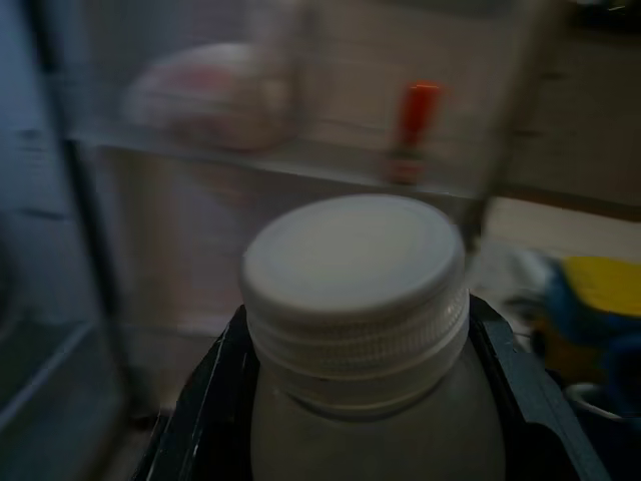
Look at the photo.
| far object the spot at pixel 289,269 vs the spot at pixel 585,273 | the spot at pixel 585,273 |
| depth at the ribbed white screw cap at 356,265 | 6 centimetres |
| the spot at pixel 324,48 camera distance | 32 centimetres |
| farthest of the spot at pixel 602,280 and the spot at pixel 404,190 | the spot at pixel 602,280 |
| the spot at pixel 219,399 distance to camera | 7 centimetres |
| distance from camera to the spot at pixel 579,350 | 88 centimetres |
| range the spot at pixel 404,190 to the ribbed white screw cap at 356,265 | 28 centimetres |
